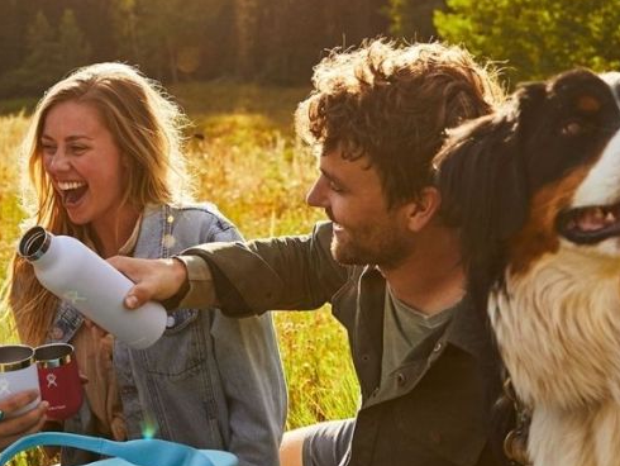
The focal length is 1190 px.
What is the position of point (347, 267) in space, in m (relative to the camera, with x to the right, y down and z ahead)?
(0.11, 0.11, 3.61)

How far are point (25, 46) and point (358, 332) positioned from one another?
210 feet

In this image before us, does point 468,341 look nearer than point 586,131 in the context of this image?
No

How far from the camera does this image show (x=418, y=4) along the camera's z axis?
204 ft

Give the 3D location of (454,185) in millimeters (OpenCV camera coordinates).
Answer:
(298, -98, 2515)

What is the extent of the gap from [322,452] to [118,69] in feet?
5.04

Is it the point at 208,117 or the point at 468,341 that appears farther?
the point at 208,117

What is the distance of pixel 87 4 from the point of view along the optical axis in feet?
228

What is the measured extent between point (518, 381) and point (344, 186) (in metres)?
0.81

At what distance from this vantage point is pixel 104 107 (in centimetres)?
406

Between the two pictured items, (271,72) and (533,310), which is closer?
(533,310)

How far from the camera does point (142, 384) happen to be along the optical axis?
13.0ft

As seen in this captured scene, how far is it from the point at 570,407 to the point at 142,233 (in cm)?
191

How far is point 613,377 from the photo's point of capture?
2.46 metres

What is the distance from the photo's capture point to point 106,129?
407 cm

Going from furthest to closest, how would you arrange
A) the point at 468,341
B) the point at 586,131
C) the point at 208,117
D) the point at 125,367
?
the point at 208,117 > the point at 125,367 > the point at 468,341 > the point at 586,131

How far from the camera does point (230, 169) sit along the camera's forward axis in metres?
11.8

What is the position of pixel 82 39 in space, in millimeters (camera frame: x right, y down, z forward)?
(-12803, -10895, 66748)

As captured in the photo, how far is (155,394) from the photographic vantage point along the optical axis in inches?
156

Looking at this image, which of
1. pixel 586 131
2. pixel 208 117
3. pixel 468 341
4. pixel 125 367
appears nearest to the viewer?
pixel 586 131

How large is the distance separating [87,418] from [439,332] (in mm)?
1602

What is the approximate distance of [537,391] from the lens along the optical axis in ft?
8.43

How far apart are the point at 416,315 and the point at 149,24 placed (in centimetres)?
6484
